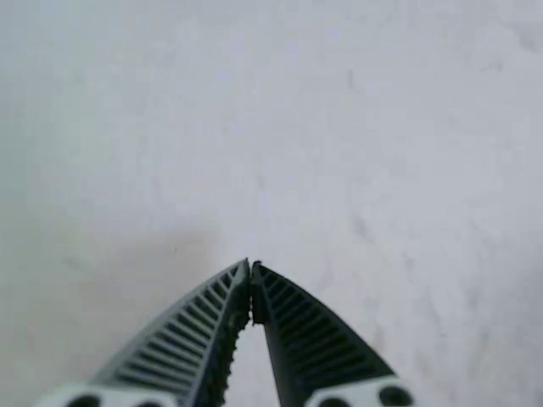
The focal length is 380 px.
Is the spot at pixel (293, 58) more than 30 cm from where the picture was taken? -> no
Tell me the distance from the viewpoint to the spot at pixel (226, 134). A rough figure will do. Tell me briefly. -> Estimated at 16 cm.
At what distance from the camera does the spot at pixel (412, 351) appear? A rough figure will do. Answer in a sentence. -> The spot at pixel (412, 351) sits about 15 cm away.
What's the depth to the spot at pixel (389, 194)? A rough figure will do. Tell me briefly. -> 16 cm or so.
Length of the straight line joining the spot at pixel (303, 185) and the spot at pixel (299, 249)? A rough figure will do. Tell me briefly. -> Just about 3 cm.
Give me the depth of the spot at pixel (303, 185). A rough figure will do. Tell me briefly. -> Around 16 cm.
